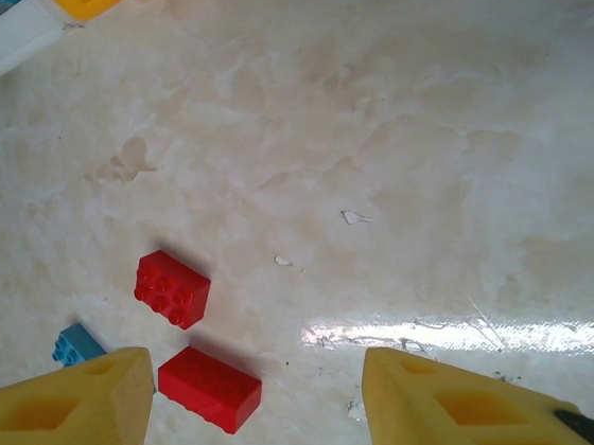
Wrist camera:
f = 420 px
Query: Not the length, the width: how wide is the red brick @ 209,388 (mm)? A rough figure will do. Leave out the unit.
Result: 35
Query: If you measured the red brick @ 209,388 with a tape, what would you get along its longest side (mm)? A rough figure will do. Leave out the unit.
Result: 66
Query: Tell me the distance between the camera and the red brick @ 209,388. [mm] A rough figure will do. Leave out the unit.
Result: 263
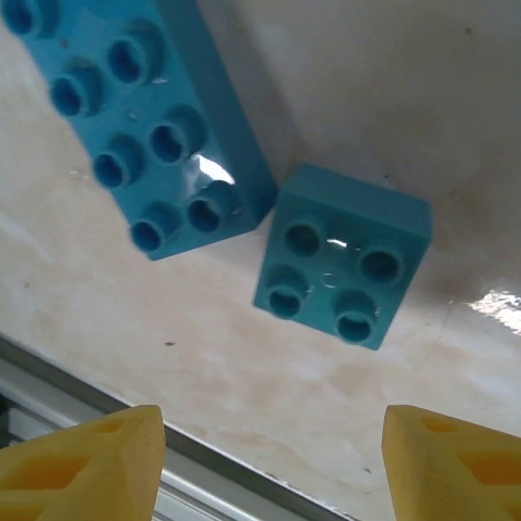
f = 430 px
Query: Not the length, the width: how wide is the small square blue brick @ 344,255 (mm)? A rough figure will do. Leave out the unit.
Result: 31
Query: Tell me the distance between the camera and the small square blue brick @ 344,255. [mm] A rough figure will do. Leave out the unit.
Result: 88
